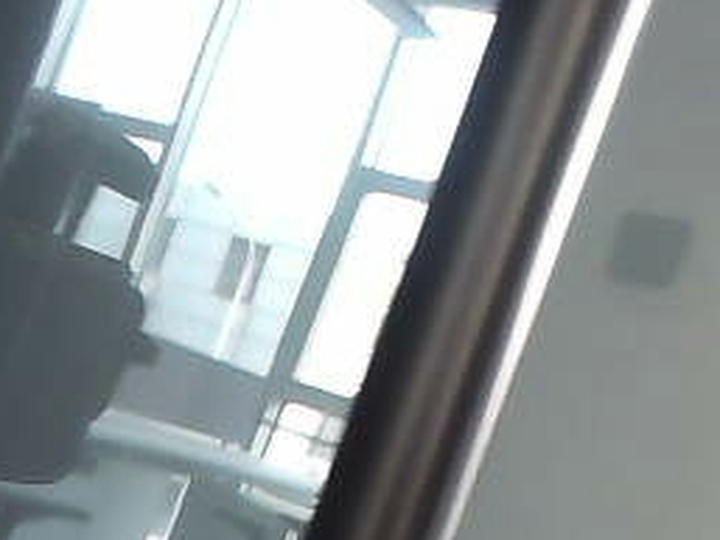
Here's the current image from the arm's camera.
Q: I'd like the distance from the camera to the faucet pipe @ (424, 426).
Options: 0.063 meters | 0.113 meters | 0.035 meters | 0.201 meters
A: 0.201 meters
Q: The surface at (180, 432) closer than 0.7 meters to the lens?
Options: Yes | No
A: Yes
Q: please estimate depth for the surface at (317, 135)
Options: 1.617 meters | 0.547 meters | 0.319 meters | 0.941 meters
A: 0.319 meters
